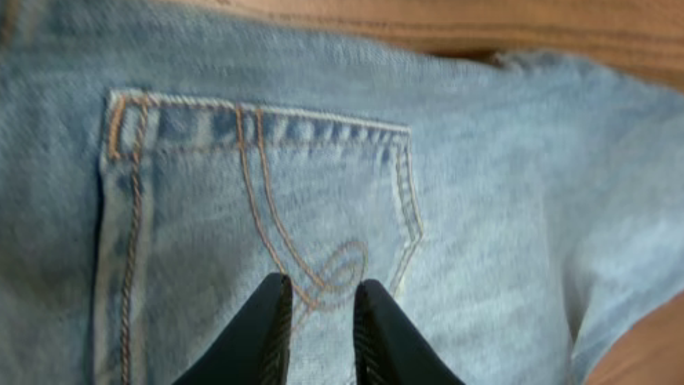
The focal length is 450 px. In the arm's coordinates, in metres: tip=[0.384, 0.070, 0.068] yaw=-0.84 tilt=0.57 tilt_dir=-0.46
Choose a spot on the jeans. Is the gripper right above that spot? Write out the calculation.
Jeans: pixel (151, 151)
Going straight down, the gripper lands at: (212, 186)
Gap right in the picture ≈ -0.019 m
Gap up in the picture ≈ 0.016 m
Picture right, in the arm's axes = (cos(yaw), sin(yaw)) = (cos(-0.84), sin(-0.84)) = (0.667, -0.745)
Picture up, in the arm's axes = (-sin(yaw), cos(yaw)) = (0.745, 0.667)
Move = gap right × picture right + gap up × picture up = -0.019 × (0.667, -0.745) + 0.016 × (0.745, 0.667) = (-0.001, 0.025) m
Goal = tip + move = (0.384, 0.070) + (-0.001, 0.025) = (0.383, 0.095) m
Distance to move = √((-0.001)² + 0.025²) = 0.025 m
Lined up (within 0.02 m)? 0.025 ≥ 0.02, so no
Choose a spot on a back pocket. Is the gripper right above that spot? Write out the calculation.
Back pocket: pixel (255, 191)
Going straight down, the gripper lands at: (212, 186)
Gap right in the picture ≈ 0.016 m
Gap up in the picture ≈ -0.005 m
Picture right, in the arm's axes = (cos(yaw), sin(yaw)) = (cos(-0.84), sin(-0.84)) = (0.667, -0.745)
Picture up, in the arm's axes = (-sin(yaw), cos(yaw)) = (0.745, 0.667)
Move = gap right × picture right + gap up × picture up = 0.016 × (0.667, -0.745) + (-0.005) × (0.745, 0.667) = (0.007, -0.015) m
Goal = tip + move = (0.384, 0.070) + (0.007, -0.015) = (0.391, 0.055) m
Distance to move = √(0.007² + (-0.015)²) = 0.017 m
Lined up (within 0.02 m)? 0.017 < 0.02, so yes
